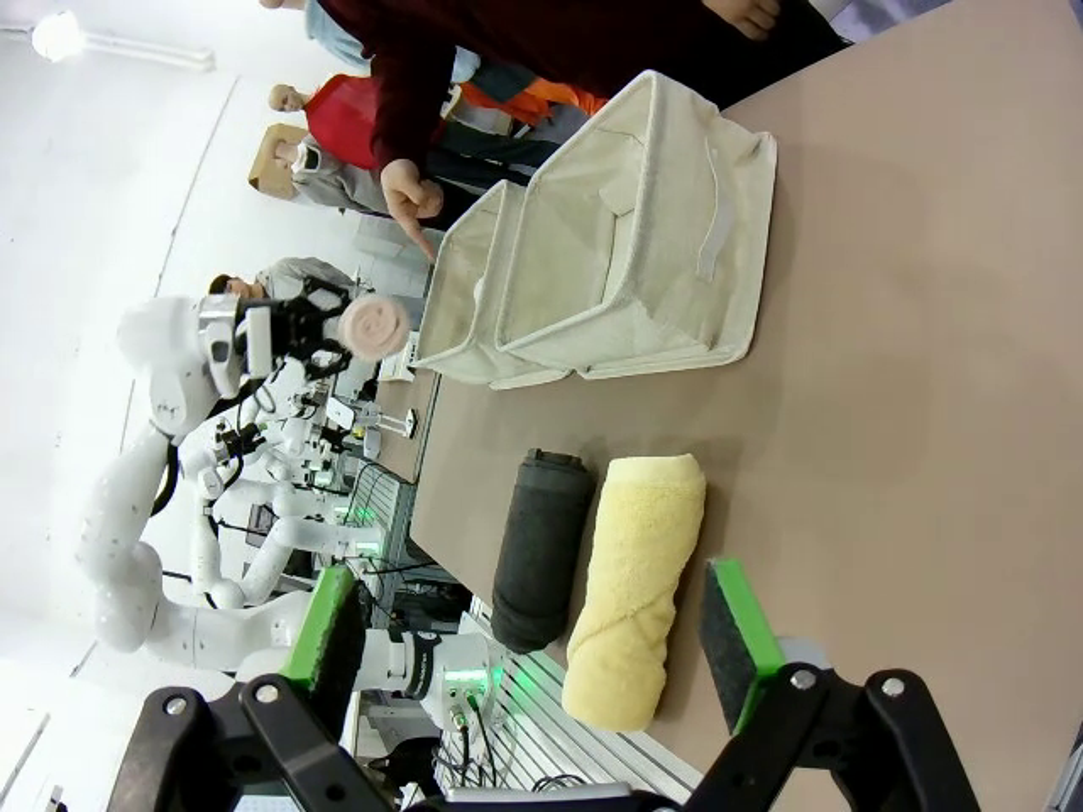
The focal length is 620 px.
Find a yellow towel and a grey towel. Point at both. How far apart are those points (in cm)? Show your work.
Yellow towel: pixel (633, 584), depth ~ 44.0 cm
Grey towel: pixel (538, 550), depth ~ 59.5 cm
Difference in the image plane ~ 7.1 cm
Depth difference = 59.5 - 44.0 = 15.5 cm
Distance = sqrt(difference in the image plane**2 + depth difference**2) = sqrt(7.1**2 + 15.5**2) = 17.0 cm
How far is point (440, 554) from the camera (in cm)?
106.1
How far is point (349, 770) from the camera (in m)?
0.076
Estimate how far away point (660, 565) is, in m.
0.438
